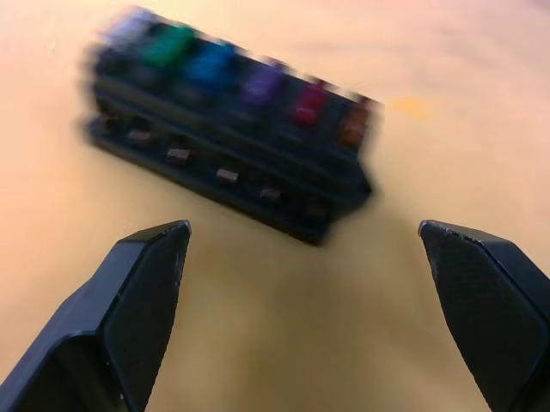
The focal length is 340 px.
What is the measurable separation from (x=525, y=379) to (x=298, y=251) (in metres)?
0.078

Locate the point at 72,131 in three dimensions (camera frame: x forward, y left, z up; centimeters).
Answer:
(13.9, 8.4, 2.9)

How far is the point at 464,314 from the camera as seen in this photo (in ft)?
0.262

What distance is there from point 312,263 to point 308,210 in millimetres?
20

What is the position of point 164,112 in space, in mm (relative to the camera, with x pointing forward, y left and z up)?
(115, 38, 31)

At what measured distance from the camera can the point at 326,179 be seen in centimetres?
11.1

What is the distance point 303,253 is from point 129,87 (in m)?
0.085

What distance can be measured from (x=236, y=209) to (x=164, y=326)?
2.35 inches

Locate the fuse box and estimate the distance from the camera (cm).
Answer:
(228, 162), 12.3 cm

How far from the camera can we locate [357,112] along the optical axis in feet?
0.388

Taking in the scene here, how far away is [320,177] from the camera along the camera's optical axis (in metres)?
0.111

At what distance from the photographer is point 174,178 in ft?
0.431

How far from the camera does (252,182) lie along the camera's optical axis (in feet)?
0.414

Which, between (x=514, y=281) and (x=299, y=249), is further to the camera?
(x=299, y=249)

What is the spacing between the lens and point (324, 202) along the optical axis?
118 millimetres

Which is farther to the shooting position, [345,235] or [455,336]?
[345,235]

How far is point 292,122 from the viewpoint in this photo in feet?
0.370

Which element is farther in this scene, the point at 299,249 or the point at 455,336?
the point at 299,249
